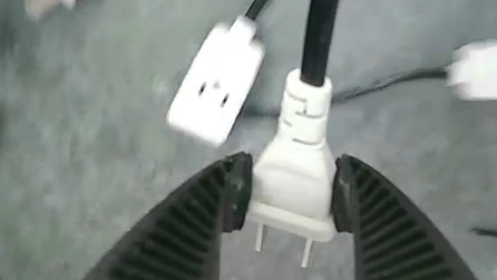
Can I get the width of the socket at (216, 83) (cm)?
3.0 centimeters
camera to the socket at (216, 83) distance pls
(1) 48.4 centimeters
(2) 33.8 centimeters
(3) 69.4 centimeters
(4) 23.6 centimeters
4
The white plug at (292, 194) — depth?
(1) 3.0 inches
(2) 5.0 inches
2
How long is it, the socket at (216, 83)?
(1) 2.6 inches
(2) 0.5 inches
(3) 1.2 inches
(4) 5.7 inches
1
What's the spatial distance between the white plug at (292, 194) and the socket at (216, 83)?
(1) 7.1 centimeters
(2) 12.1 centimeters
2
